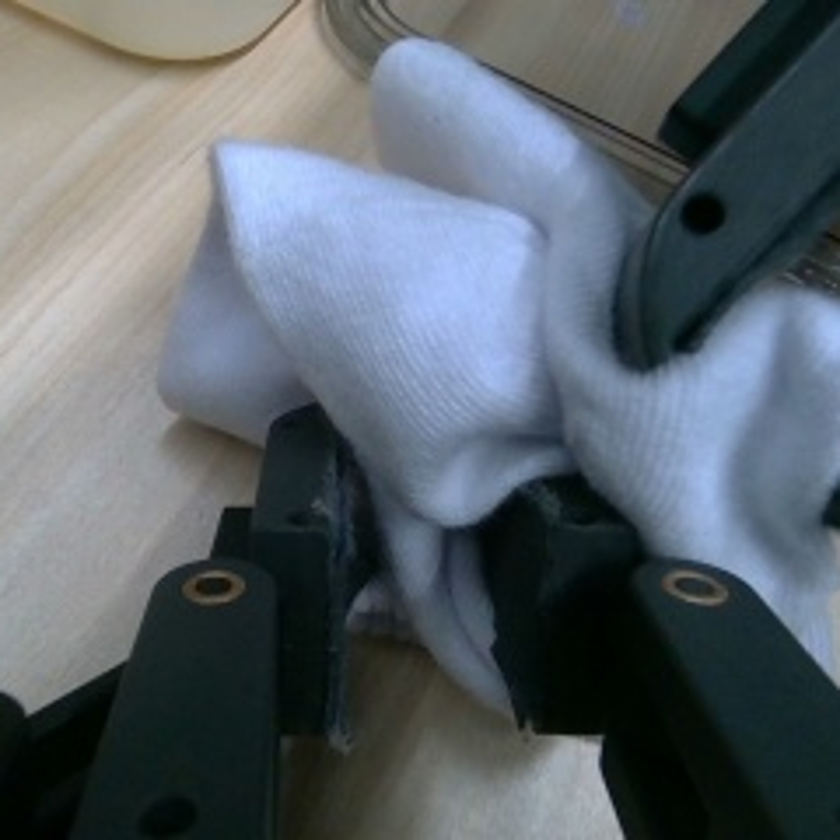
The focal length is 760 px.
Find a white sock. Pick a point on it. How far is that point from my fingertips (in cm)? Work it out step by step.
Where the fingertips would meet: pixel (404, 470), depth ~ 11.4 cm
White sock: pixel (439, 330), depth ~ 7.6 cm
Forward = object depth - fingertip depth = 7.6 - 11.4 = -3.8 cm
Right of the fingertips ~ 0.0 cm
Down from the fingertips ~ -1.6 cm
Straight-line distance = sqrt(forward**2 + right**2 + down**2) = sqrt((-3.8)**2 + 0.0**2 + (-1.6)**2) = 4.1 cm
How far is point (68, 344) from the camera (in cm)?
12.1
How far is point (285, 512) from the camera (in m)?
0.070
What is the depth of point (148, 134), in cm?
14.8
